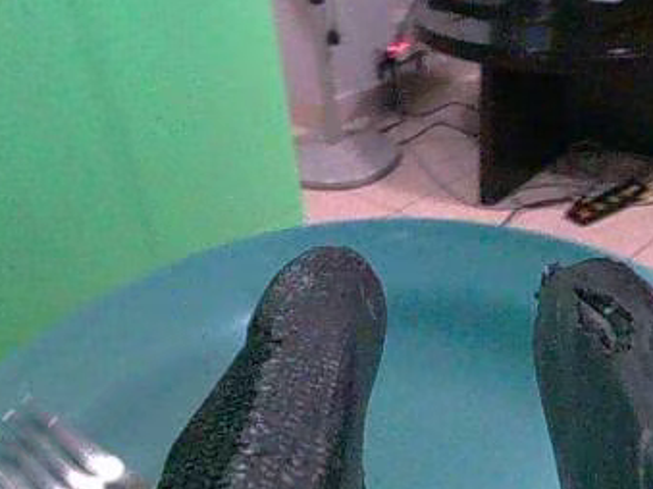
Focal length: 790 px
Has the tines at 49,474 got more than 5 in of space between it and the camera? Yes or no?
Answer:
Yes.
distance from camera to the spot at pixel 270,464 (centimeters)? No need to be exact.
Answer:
Approximately 6 cm.
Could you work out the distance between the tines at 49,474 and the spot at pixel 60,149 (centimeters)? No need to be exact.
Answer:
The distance is about 14 cm.
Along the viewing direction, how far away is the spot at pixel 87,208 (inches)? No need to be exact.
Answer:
About 13 in from the camera.
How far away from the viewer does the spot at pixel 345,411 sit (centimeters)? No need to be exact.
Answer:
I'd estimate 7 cm.
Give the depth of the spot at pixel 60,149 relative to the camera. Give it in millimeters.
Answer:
306 mm.
